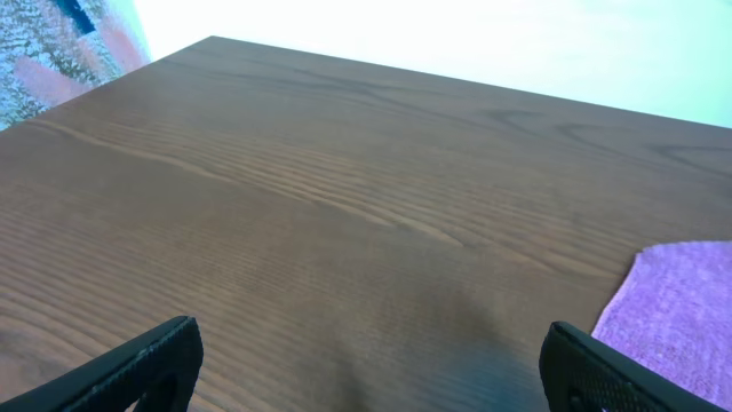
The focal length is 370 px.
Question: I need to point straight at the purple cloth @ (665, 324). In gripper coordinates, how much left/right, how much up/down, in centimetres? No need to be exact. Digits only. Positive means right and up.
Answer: (+21, -12)

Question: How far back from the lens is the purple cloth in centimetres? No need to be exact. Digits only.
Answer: 26

